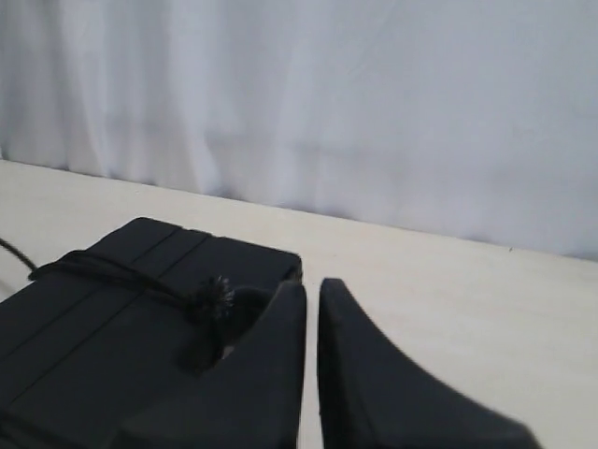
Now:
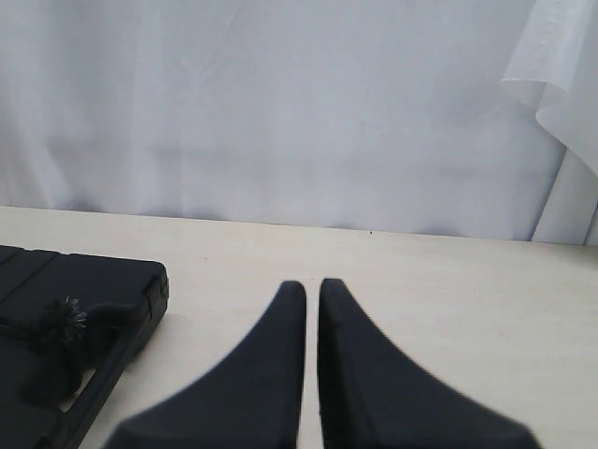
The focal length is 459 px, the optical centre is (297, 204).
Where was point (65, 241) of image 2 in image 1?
[213, 224]
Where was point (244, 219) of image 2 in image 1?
[374, 220]
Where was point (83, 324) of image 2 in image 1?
[231, 302]
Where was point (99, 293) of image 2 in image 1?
[244, 276]
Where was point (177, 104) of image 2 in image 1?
[322, 103]
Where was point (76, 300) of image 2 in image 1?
[227, 280]
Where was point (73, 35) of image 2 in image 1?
[236, 36]
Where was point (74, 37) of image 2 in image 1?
[237, 39]
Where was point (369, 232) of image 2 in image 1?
[509, 249]
